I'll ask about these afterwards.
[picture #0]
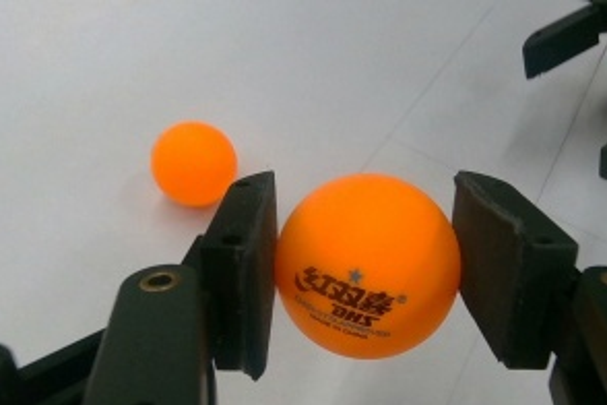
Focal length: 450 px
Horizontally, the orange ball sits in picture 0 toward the left.
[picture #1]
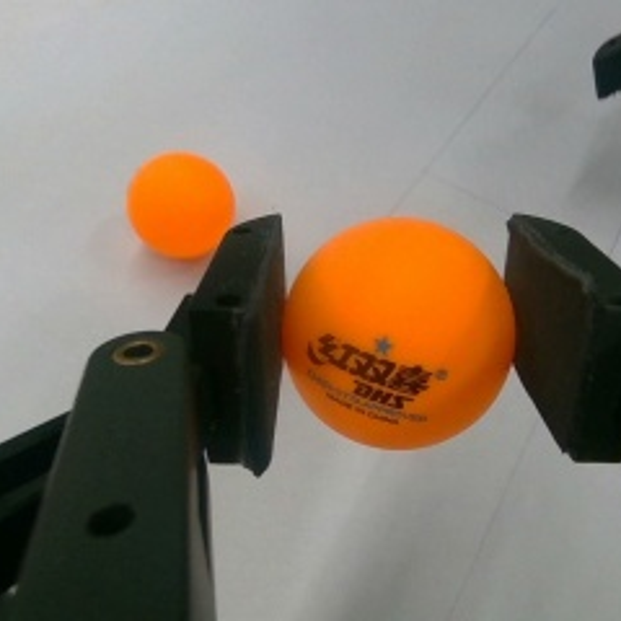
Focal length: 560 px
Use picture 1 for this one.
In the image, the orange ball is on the left.
